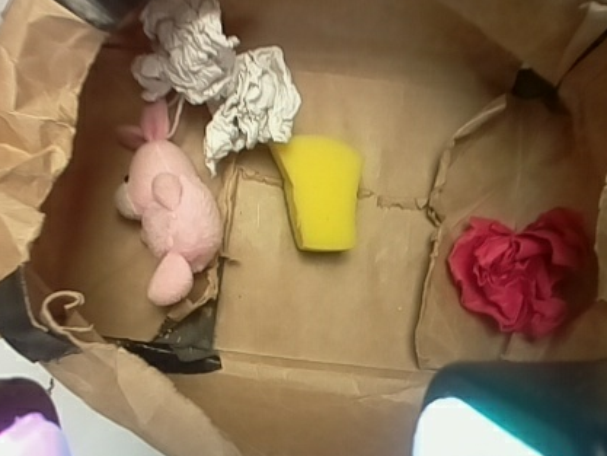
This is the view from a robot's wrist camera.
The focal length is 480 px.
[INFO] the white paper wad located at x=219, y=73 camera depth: 7.7 inches
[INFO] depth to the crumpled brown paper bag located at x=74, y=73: 5.8 inches
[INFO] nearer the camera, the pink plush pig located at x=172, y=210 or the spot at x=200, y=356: the pink plush pig located at x=172, y=210
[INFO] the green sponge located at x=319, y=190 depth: 8.7 inches
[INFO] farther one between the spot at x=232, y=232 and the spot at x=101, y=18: the spot at x=232, y=232
